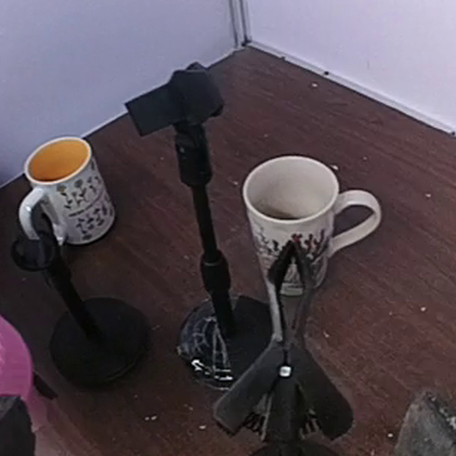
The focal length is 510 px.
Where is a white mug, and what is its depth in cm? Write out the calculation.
Pixel: (293, 195)
Edges: (257, 256), (337, 176)
Size in the image = sqrt((337 - 257)**2 + (256 - 176)**2) = 113 px
Real size ~ 11.6 cm
Distance from the camera = focal length * real size / size in the image = 510 * 11.6 / 113 = 52.4 cm
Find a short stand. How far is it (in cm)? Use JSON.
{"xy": [101, 336], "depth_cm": 52.1}
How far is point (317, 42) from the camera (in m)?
0.892
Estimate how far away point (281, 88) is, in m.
0.868
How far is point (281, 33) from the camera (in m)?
0.959
